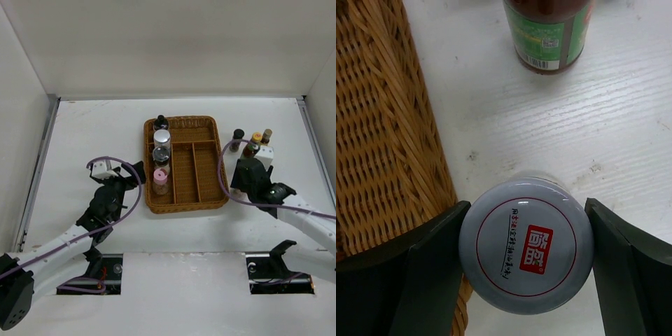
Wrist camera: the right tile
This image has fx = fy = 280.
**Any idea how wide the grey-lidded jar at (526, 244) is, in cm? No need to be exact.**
5 centimetres

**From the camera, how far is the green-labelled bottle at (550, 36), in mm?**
150 millimetres

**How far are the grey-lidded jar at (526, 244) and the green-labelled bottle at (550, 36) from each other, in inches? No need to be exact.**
4 inches

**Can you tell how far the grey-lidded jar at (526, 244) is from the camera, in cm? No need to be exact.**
11 centimetres

